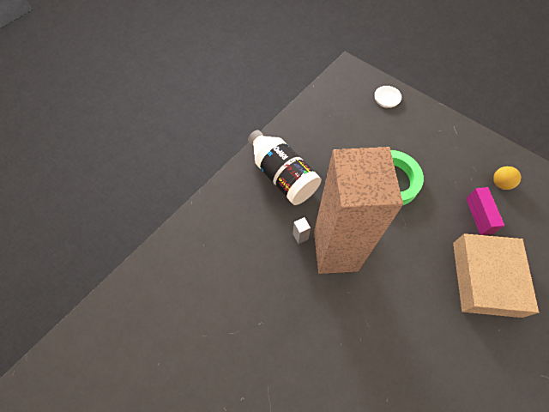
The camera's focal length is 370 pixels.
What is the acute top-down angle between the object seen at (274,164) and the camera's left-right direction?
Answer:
around 51 deg
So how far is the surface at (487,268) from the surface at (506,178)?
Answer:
around 186 millimetres
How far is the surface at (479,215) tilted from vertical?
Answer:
around 0 deg
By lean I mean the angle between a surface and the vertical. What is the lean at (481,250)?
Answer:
around 90 deg
